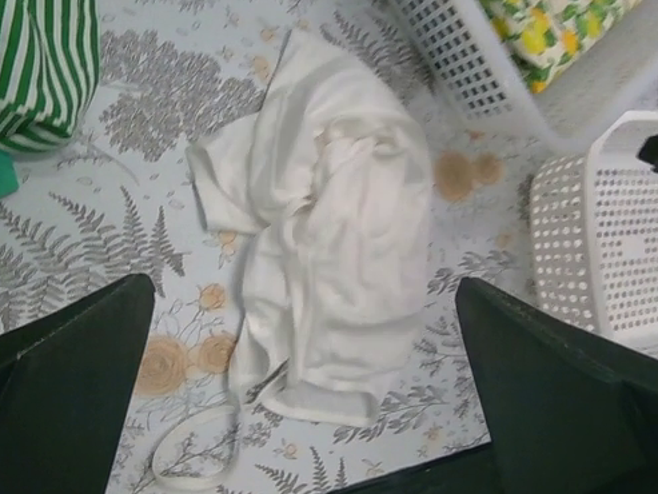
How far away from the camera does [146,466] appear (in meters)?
0.34

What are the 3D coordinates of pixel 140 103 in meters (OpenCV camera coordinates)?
(-0.127, -0.097, 0.345)

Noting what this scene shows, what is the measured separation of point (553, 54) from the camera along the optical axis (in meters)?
0.42

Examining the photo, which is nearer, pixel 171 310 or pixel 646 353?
pixel 171 310

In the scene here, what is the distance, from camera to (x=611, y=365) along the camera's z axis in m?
0.09

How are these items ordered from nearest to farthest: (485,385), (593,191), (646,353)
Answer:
(485,385) < (593,191) < (646,353)

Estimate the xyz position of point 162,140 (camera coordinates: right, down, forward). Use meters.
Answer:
(-0.114, -0.073, 0.351)

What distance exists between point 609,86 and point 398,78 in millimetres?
172

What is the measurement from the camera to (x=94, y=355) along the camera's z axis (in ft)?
0.36

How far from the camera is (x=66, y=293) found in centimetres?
32.0

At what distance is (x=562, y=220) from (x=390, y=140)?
0.17 meters

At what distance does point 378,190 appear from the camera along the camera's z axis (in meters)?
0.38

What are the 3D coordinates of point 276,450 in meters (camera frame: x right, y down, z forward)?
(-0.038, 0.146, 0.379)

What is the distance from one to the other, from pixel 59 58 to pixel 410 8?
10.49 inches

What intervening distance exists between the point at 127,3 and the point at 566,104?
1.152 ft

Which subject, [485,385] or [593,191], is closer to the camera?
[485,385]

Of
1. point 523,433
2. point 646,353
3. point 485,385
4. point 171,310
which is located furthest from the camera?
point 646,353

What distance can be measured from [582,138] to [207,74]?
27.8 cm

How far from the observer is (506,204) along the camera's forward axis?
1.617 feet

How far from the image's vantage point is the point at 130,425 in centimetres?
33.4

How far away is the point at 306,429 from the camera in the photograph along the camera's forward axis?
391 mm

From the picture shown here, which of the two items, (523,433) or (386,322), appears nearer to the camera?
(523,433)

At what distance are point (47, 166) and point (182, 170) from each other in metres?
0.08
